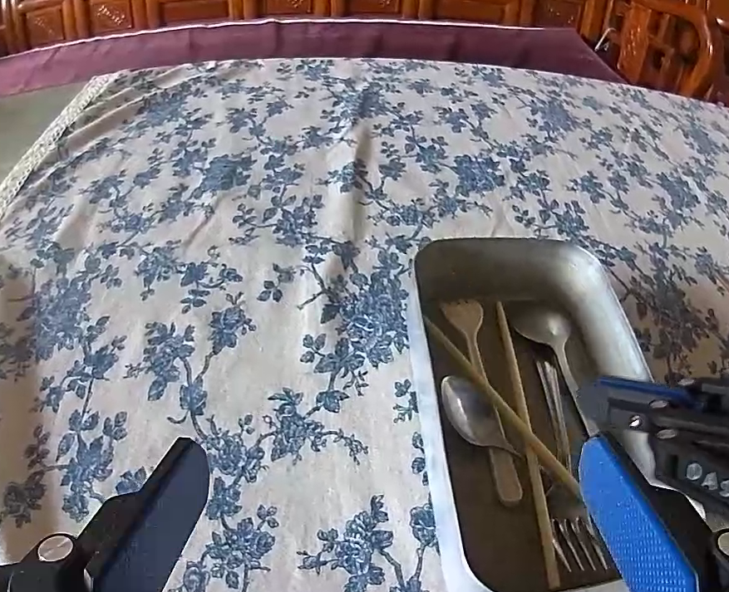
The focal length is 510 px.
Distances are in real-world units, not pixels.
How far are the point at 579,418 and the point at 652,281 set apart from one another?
162mm

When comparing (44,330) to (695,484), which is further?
(44,330)

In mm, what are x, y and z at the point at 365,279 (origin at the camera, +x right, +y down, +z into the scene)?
(1, -12, 357)

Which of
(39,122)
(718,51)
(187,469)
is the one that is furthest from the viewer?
(718,51)

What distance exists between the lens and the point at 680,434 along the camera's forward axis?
0.500 feet

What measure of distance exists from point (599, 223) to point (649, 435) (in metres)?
0.290

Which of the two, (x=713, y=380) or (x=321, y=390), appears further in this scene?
(x=321, y=390)

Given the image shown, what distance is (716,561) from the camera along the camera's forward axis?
0.204 ft

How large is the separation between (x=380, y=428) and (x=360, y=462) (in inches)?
0.97

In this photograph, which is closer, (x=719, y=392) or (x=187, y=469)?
(x=187, y=469)

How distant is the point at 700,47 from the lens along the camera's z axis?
698mm

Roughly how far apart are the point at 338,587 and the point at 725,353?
1.049 feet

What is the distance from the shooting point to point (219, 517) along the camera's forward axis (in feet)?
0.781

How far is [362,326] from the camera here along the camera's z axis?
0.328 metres

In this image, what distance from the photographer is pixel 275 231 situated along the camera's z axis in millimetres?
390

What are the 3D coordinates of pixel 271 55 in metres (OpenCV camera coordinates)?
(-0.190, -0.478, 0.926)

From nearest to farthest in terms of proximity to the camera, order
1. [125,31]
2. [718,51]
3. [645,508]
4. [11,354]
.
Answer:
[645,508] → [11,354] → [718,51] → [125,31]

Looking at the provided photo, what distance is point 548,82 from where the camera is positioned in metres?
0.628

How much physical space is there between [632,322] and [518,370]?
0.115 meters

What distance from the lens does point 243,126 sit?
19.86 inches

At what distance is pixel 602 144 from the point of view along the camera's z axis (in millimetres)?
519

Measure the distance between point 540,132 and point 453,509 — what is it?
455 mm

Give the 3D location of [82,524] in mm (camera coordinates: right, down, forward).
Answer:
(-154, 122, 226)
